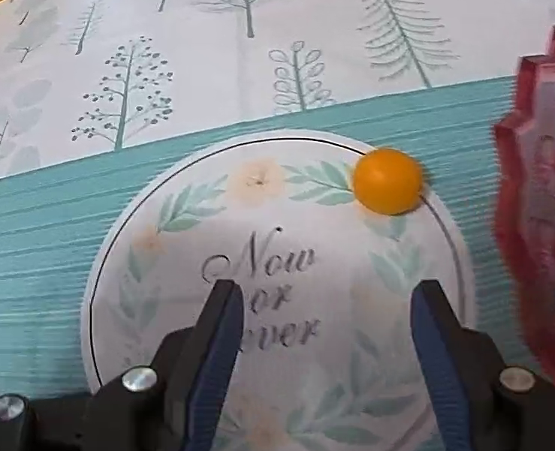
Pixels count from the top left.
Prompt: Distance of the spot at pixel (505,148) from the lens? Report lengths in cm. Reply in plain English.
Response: Measured from the camera, the spot at pixel (505,148) is 15.3 centimetres away.

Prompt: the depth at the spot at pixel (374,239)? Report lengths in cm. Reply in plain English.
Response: Along the camera's viewing axis, the spot at pixel (374,239) is 22.2 centimetres out.

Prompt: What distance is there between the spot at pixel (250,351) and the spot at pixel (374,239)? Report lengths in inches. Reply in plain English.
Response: distance from the spot at pixel (250,351) to the spot at pixel (374,239) is roughly 3.2 inches

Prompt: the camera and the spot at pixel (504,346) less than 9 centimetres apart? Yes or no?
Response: no

